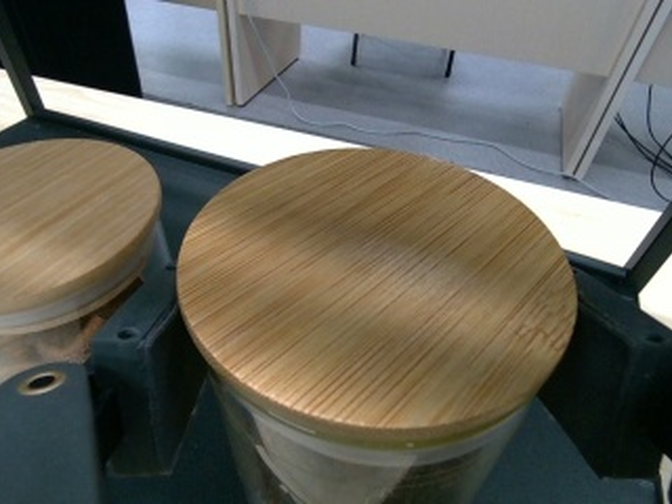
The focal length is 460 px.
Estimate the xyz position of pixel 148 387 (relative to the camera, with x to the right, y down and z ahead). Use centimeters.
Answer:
(-2.6, 1.9, 6.3)

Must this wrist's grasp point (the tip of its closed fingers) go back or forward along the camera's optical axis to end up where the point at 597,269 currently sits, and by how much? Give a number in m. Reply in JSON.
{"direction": "forward", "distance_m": 0.118}

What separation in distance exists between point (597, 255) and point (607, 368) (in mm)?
229

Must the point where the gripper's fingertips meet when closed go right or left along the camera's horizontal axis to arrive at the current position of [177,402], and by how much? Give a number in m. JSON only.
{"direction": "left", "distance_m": 0.030}

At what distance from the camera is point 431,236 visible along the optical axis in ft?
0.237

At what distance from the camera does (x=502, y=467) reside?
6.45 inches

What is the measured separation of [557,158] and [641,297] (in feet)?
4.990

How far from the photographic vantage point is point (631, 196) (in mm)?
1442

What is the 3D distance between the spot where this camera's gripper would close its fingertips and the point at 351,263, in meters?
0.046

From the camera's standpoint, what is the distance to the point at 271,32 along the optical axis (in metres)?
1.724

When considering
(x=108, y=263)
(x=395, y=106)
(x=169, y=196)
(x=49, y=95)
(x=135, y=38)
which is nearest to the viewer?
(x=108, y=263)

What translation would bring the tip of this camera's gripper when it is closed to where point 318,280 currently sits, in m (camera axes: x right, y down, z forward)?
(-0.008, -0.003, -0.048)

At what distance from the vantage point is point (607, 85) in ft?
4.242

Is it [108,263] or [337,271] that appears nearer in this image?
[337,271]

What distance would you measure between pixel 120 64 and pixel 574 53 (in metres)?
1.223

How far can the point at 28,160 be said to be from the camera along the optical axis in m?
0.130

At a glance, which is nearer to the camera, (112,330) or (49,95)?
(112,330)

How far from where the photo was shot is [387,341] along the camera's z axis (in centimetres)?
5.8

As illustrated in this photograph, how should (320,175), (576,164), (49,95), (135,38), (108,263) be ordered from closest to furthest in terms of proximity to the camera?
(320,175)
(108,263)
(49,95)
(576,164)
(135,38)

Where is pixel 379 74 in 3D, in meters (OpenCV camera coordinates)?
(0.186, -0.777, 2.000)

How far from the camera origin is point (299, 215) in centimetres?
7.5

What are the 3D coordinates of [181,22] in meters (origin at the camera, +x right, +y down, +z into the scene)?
(-0.796, -1.185, 2.312)

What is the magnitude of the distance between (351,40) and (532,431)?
7.737ft

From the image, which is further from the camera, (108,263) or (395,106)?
(395,106)

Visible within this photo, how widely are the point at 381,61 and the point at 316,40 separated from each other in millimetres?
367

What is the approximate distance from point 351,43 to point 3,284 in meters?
2.384

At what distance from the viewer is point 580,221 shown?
0.956ft
